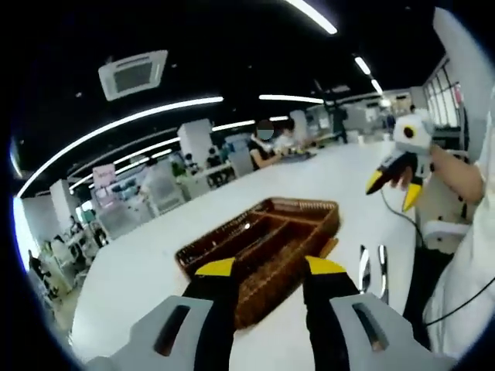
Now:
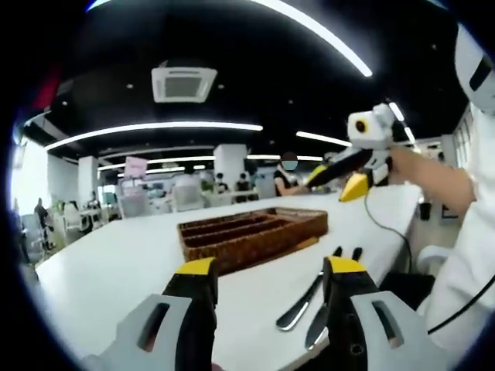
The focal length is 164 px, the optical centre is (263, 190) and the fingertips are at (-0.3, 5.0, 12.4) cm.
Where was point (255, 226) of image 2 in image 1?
[267, 241]
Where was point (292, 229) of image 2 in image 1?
[313, 239]
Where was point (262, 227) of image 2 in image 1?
[276, 243]
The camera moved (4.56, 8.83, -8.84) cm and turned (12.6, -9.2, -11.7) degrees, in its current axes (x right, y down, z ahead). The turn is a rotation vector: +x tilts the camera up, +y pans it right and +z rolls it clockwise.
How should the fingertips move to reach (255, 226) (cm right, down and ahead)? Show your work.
Same point in image 1: (267, 241)
Lens distortion: small
With the camera's turn undone = (267, 241) rotated by (-12.6, 9.2, 11.7) degrees = (280, 288)
Parallax in y = 288 - 226 = 62 px
Pixels from centre = 288 - 190 = 98 px
Depth = (focal length * move down - pixels from centre * move ahead) / parallax = (164 * 8.83 - 98 * (-8.84)) / 62 = (1448.12 - (-866.32)) / 62 = 2314.44 / 62 = 37.3 cm
Right of the camera = (x - centre x) * depth / focal length = (255 - 263) * 37.3 / 164 = -1.8 cm
Down from the camera = (y - centre y) * depth / focal length = (226 - 190) * 37.3 / 164 = 8.2 cm
From the fingertips = (right, down, depth) - fingertips = (-1.8, 8.2, 37.3) - (-0.3, 5.0, 12.4) = (-1.5, 3.2, 24.9) cm
Between the fingers? no
